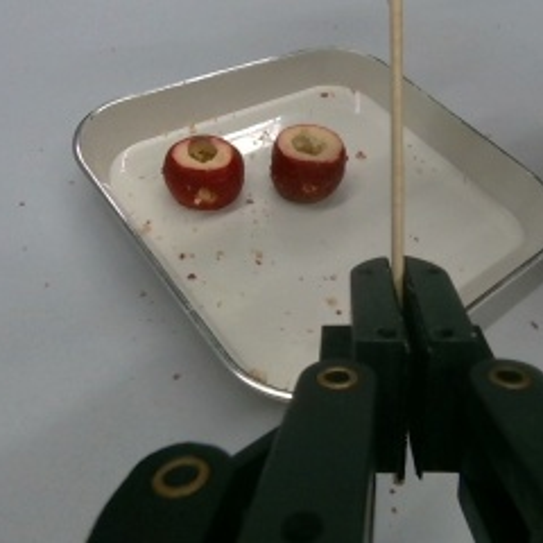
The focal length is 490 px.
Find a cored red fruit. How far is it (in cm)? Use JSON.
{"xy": [202, 159], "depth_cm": 18.5}
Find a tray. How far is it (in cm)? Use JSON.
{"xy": [252, 261], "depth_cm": 17.5}
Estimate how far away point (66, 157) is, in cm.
19.5
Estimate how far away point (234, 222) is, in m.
0.185
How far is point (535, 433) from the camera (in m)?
0.053
